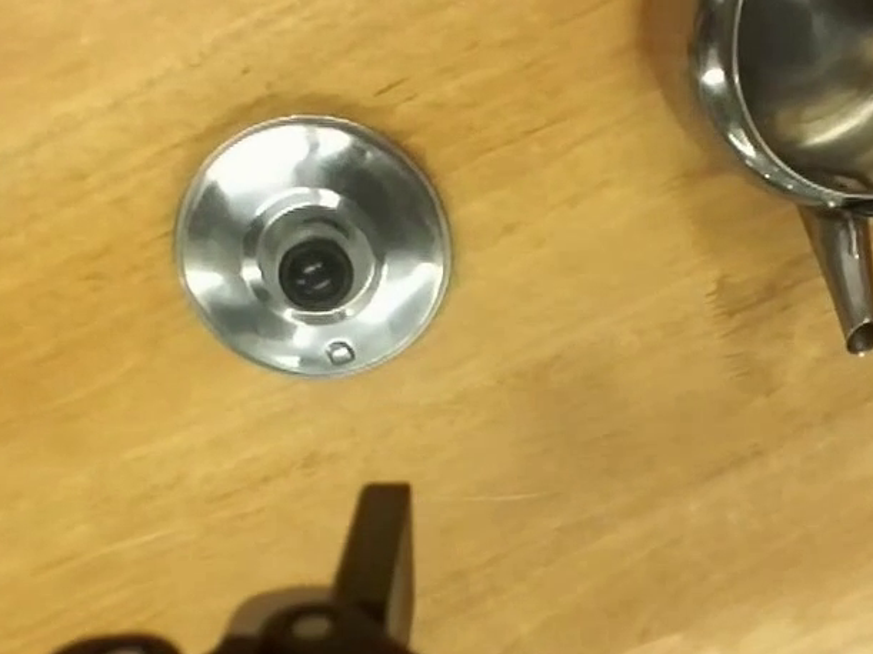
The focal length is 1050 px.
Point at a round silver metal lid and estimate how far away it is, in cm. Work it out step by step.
Location: (309, 237)
Edge pixels: (222, 145), (404, 349)
Size in pixels = sqrt((404 - 222)^2 + (349 - 145)^2) = 273 px
Physical size ≈ 9.4 cm
Distance = focal length * physical size / size in pixels = 1050 * 9.4 / 273 = 36.2 cm
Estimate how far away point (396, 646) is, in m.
0.111
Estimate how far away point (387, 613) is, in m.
0.124
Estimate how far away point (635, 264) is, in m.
0.396
